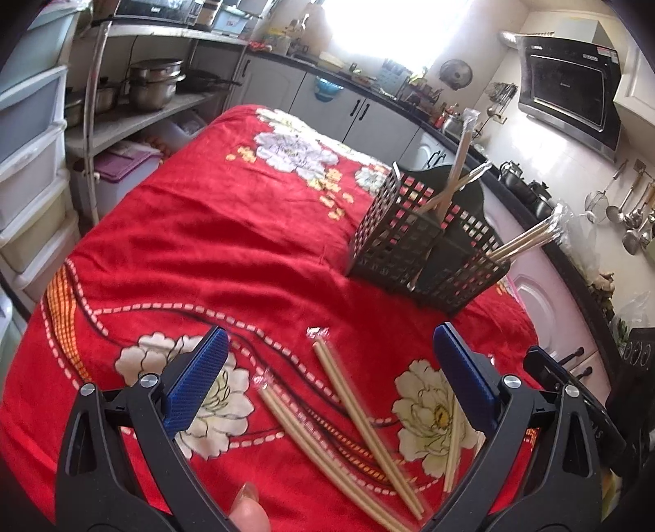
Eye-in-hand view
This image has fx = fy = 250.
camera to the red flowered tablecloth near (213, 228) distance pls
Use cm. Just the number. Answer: 23.4
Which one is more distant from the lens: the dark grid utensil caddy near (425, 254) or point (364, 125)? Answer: point (364, 125)
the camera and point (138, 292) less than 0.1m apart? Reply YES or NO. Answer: NO
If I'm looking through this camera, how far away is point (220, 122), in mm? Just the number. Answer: 414
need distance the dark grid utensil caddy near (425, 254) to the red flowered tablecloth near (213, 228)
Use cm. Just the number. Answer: 22.2
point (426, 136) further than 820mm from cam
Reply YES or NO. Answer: YES
